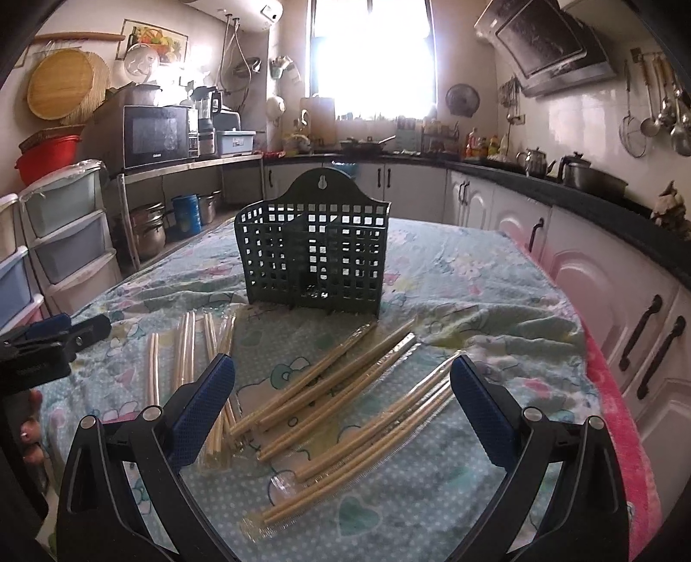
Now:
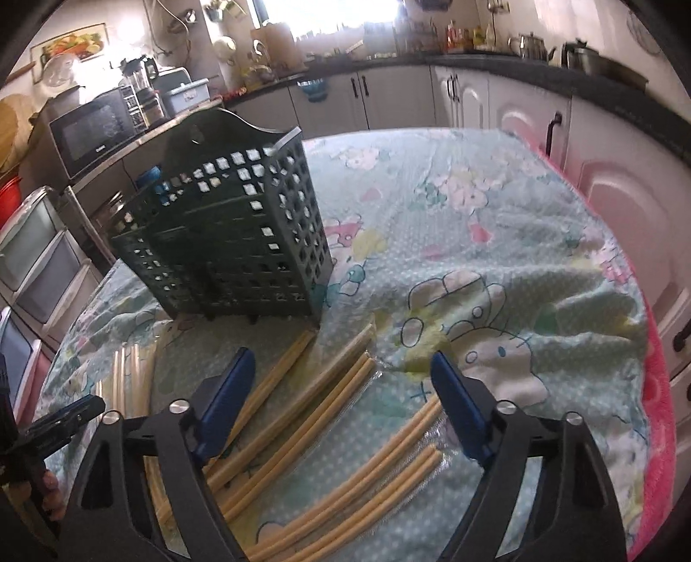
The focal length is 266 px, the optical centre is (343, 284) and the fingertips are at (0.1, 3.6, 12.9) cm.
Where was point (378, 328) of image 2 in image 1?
[417, 325]
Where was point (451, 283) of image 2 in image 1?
[458, 306]
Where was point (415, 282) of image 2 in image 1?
[437, 304]
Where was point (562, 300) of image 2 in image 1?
[525, 321]
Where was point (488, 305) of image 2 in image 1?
[479, 317]
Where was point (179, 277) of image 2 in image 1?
[287, 269]
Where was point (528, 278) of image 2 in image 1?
[503, 307]
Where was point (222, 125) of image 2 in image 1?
[344, 184]
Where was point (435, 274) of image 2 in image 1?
[449, 302]
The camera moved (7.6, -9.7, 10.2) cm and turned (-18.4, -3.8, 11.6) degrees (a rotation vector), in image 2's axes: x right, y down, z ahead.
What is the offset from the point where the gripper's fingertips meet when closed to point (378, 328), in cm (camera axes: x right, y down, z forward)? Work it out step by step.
In image 1: (417, 325)
Lens distortion: small
With the camera's turn undone = (417, 325) rotated by (18.4, 3.8, -11.6) degrees = (436, 221)
Shift in y = 221 - 328 = -107 px
Pixels from centre = 221 - 284 = -63 px
Depth = (focal length · move down - pixels from centre · move ahead) / shift = (266 · (-9.7) - (-63) · 10.2) / (-107) = (-2580.2 - (-642.6)) / (-107) = -1937.6 / (-107) = 18.1 cm
Right of the camera = (x - centre x) · depth / focal length = (378 - 343) · 18.1 / 266 = 2.4 cm
Down from the camera = (y - centre y) · depth / focal length = (328 - 284) · 18.1 / 266 = 3.0 cm
Offset = (right, down, depth) - fingertips = (2.4, 3.0, 18.1) - (0.1, 3.6, 12.9) = (2.3, -0.6, 5.2) cm
Between the fingers? no
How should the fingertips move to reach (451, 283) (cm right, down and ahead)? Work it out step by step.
In image 1: (458, 306)
Lens distortion: small
With the camera's turn undone = (458, 306) rotated by (18.4, 3.8, -11.6) degrees = (478, 191)
Shift in y = 191 - 283 = -92 px
Pixels from centre = 191 - 284 = -93 px
Depth = (focal length · move down - pixels from centre · move ahead) / shift = (266 · (-9.7) - (-93) · 10.2) / (-92) = (-2580.2 - (-948.6)) / (-92) = -1631.6 / (-92) = 17.7 cm
Right of the camera ≈ 7.6 cm
Down from the camera ≈ -0.1 cm
Offset = (right, down, depth) - fingertips = (7.6, -0.1, 17.7) - (0.1, 3.6, 12.9) = (7.5, -3.7, 4.8) cm
Between the fingers? no
